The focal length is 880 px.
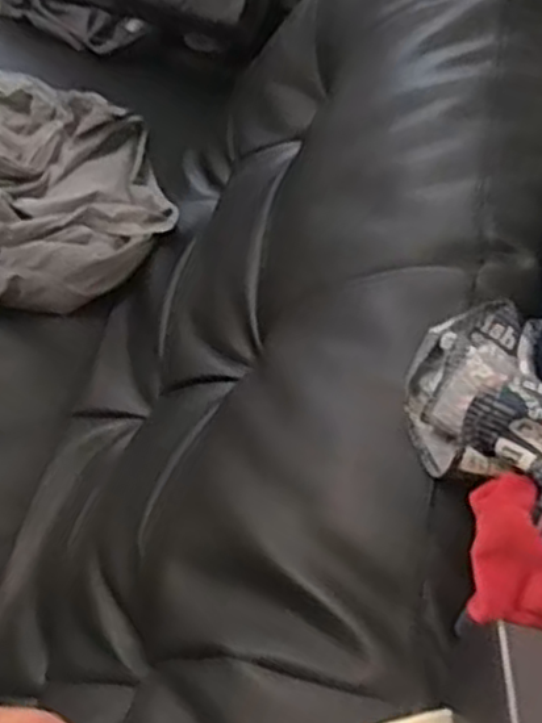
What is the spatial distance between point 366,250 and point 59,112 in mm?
796

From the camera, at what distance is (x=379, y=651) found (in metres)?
0.52

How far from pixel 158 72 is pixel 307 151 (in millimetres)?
672

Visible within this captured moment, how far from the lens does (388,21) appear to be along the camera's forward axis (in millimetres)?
941

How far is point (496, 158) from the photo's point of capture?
745 millimetres

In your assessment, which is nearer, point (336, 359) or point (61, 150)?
point (336, 359)

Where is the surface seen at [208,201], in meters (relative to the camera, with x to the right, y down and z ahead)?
(-0.090, -0.222, 1.237)

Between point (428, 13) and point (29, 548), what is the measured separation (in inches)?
27.38

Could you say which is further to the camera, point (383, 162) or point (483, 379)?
point (383, 162)

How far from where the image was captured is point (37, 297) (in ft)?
3.74

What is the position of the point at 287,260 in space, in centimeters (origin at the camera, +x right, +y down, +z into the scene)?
(1.3, -9.4, 84.7)

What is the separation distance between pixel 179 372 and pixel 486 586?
562mm

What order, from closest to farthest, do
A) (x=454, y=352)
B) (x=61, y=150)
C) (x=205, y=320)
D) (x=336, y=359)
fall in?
(x=454, y=352) < (x=336, y=359) < (x=205, y=320) < (x=61, y=150)

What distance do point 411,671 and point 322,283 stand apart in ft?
1.15

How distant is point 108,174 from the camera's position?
4.240 feet

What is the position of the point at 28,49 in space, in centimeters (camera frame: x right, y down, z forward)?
(-42.4, -54.3, 151.1)

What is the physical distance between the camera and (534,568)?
51.1cm

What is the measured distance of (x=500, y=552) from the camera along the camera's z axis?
514 mm

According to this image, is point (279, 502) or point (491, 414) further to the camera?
point (279, 502)

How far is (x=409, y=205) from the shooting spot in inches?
29.65

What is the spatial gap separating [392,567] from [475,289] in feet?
0.72

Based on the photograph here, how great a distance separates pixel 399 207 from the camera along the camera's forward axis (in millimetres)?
759

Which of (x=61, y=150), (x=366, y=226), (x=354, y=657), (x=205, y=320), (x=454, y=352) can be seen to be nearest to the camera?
(x=354, y=657)
